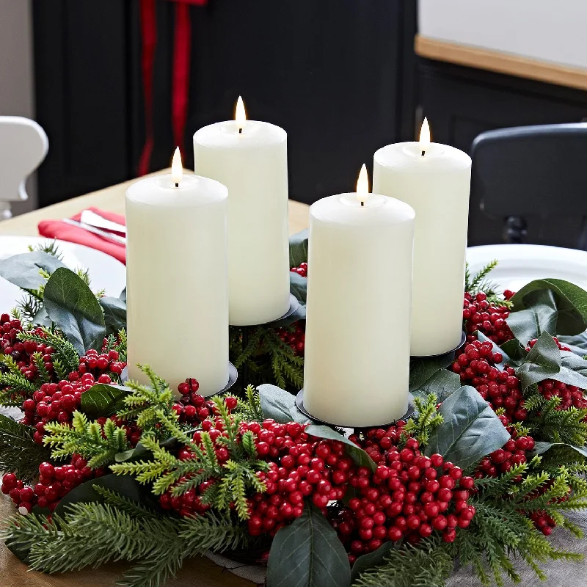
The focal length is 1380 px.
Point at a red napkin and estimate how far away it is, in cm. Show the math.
Position in the image: (84, 235)
Edges: (39, 224), (125, 247)
Apparent size = sqrt((125 - 39)^2 + (247 - 224)^2) = 89 px
Real size ≈ 9.7 cm
Distance = focal length * real size / apparent size = 1380 * 9.7 / 89 = 150.4 cm
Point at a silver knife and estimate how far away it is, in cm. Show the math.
Position in the image: (96, 231)
Edges: (63, 219), (125, 241)
Apparent size = sqrt((125 - 63)^2 + (241 - 219)^2) = 66 px
Real size ≈ 7.2 cm
Distance = focal length * real size / apparent size = 1380 * 7.2 / 66 = 150.5 cm
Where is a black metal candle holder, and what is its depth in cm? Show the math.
Position in the image: (350, 425)
Edges: (297, 407), (410, 416)
Apparent size = sqrt((410 - 297)^2 + (416 - 407)^2) = 113 px
Real size ≈ 7.9 cm
Distance = focal length * real size / apparent size = 1380 * 7.9 / 113 = 96.5 cm
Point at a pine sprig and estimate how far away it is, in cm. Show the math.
Position in the image: (204, 467)
Edges: (110, 467), (267, 467)
Apparent size = 267 - 110 = 157 px
Real size ≈ 10.1 cm
Distance = focal length * real size / apparent size = 1380 * 10.1 / 157 = 88.8 cm
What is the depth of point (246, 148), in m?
1.01
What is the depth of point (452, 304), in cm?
104.3
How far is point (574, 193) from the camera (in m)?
1.91
